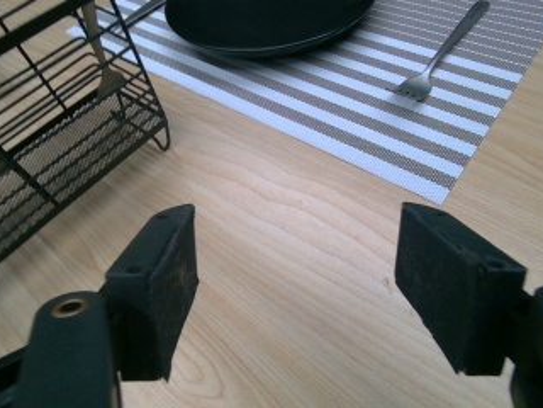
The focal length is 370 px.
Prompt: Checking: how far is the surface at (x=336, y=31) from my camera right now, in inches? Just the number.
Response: 12.4

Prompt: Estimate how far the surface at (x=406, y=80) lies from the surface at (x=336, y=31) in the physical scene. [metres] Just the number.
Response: 0.073

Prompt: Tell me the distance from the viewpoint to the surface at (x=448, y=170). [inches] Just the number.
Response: 9.9

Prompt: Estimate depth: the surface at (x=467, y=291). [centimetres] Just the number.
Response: 7.1

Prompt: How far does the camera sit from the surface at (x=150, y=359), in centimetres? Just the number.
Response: 7.0

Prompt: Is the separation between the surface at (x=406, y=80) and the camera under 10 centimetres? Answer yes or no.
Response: No

